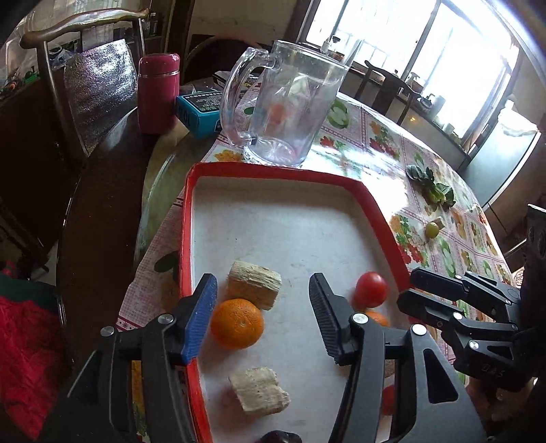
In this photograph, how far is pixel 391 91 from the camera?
3.343ft

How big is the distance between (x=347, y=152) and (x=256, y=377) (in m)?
0.347

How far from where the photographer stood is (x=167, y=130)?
294 mm

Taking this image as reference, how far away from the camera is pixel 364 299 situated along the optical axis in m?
0.158

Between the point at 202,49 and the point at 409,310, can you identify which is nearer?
the point at 409,310

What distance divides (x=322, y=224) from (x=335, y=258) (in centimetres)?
4.0

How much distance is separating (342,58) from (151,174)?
1.609 metres

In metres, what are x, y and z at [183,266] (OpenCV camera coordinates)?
(-0.051, 0.027, 0.126)

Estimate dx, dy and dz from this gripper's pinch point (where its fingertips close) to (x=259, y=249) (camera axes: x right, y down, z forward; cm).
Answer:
(-0.3, -1.2, 5.0)

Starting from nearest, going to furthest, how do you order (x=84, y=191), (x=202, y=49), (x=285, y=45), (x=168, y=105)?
(x=285, y=45)
(x=84, y=191)
(x=168, y=105)
(x=202, y=49)

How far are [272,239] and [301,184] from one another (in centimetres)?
7.7

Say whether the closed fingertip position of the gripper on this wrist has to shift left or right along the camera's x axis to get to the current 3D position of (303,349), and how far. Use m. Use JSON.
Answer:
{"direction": "right", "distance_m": 0.032}

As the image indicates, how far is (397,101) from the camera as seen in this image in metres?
1.090

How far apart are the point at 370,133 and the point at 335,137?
0.106m

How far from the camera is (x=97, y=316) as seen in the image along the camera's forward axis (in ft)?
0.426

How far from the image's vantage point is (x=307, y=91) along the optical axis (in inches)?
6.67

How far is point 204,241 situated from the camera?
171 millimetres

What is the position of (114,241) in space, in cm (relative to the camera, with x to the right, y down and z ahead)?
(-15.2, 1.8, 17.7)

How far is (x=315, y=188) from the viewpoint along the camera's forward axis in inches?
9.18

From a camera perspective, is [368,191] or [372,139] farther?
[372,139]

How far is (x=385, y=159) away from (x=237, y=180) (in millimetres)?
318

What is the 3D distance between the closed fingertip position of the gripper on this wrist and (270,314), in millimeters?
40

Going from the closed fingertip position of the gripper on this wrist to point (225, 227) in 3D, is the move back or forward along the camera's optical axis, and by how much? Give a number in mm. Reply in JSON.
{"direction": "forward", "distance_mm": 53}

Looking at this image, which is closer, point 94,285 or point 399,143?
point 94,285

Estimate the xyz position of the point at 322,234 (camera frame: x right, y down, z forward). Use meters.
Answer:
(0.062, 0.012, 0.209)

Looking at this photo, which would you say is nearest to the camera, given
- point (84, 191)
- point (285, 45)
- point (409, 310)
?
point (409, 310)

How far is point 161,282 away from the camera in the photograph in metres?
0.143
